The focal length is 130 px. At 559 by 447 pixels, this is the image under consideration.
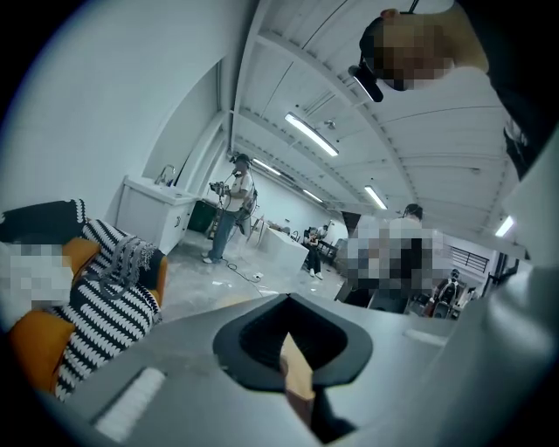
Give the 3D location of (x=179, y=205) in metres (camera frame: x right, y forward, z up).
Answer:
(-0.941, 1.006, 0.200)

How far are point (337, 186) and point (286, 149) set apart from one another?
6.154 feet

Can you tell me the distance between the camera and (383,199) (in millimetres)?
3187

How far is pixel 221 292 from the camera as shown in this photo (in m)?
1.210

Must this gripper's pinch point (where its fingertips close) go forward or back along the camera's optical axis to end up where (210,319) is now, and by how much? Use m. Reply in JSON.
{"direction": "back", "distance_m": 0.049}

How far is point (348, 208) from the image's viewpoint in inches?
171.69

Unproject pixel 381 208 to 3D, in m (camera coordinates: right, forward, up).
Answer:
(3.069, 3.610, 0.616)

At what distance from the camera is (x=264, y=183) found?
435.4 cm

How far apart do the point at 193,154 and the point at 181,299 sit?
2454 mm

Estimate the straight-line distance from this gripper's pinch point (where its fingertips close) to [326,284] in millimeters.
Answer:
3105

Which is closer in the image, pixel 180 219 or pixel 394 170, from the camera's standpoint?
pixel 180 219

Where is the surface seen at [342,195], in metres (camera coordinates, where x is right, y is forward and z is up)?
(1.990, 4.188, 1.102)

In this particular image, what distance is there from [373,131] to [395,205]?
9.399 ft

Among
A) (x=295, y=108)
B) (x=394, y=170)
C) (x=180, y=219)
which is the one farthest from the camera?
(x=394, y=170)

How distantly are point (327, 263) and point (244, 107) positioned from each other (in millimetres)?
5028

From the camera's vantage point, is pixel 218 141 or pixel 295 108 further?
pixel 218 141

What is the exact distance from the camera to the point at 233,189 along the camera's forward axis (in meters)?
1.548

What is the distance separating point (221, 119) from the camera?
6.738 feet

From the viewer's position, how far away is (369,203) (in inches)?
151.09

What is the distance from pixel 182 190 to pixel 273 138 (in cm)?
261.5

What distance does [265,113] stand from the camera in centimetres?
217.6

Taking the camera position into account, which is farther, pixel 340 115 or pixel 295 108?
pixel 295 108

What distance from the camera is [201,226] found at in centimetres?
240.5

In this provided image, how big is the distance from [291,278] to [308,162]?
308.5 cm

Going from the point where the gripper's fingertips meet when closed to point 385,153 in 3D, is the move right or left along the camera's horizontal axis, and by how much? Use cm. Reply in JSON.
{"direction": "right", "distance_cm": 157.2}

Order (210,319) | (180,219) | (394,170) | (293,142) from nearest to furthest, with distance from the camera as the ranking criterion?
1. (210,319)
2. (180,219)
3. (394,170)
4. (293,142)

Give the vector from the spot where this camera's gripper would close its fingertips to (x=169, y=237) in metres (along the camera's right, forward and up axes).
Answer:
(-1.088, 0.917, -0.036)
